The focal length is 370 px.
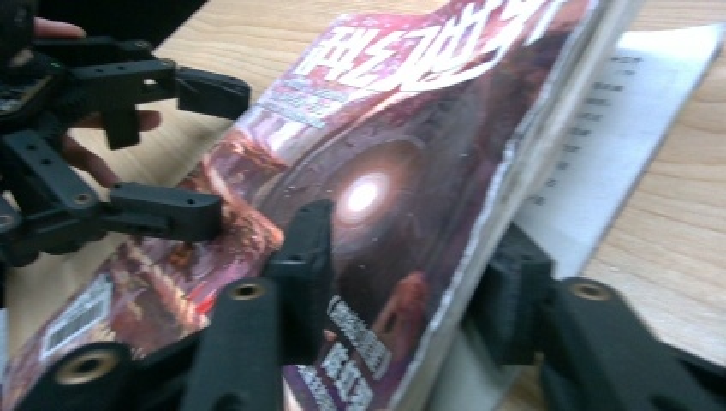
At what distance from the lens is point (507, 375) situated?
0.079 metres

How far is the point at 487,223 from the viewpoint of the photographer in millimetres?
82

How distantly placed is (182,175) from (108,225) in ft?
0.327

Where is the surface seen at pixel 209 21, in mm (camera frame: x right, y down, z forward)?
(-155, -187, 377)

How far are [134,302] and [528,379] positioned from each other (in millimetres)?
164

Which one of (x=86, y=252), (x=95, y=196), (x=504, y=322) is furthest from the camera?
(x=86, y=252)

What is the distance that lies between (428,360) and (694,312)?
2.44 inches

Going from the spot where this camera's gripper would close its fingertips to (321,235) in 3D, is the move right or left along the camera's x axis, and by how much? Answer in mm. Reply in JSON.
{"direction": "left", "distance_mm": 18}

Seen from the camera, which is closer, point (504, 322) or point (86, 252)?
point (504, 322)

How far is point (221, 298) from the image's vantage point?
0.222 feet

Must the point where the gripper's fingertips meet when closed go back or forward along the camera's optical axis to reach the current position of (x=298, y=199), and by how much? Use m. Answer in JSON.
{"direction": "forward", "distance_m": 0.039}

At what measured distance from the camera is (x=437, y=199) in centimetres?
11.4

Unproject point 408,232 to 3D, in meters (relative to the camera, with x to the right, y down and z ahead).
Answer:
(0.014, 0.008, 0.114)

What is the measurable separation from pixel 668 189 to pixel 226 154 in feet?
0.613

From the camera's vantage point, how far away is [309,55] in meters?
0.219

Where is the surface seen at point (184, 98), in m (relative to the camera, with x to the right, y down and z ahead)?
(-0.102, -0.061, 0.212)

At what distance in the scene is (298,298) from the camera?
74 mm

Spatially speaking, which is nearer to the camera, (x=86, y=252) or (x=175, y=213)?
(x=175, y=213)

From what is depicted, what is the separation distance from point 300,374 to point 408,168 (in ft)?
0.237

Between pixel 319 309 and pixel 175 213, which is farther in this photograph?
pixel 175 213

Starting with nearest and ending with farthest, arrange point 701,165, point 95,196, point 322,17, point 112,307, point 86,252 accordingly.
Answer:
point 701,165
point 95,196
point 112,307
point 86,252
point 322,17

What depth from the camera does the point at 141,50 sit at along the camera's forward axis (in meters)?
0.211

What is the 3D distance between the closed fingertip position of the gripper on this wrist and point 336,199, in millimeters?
34

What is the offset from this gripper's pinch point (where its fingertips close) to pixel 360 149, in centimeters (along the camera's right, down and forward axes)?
(-1.0, -2.8, 3.6)

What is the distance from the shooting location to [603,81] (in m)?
0.127

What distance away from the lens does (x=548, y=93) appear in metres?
0.102

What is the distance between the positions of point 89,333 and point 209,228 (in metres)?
0.080
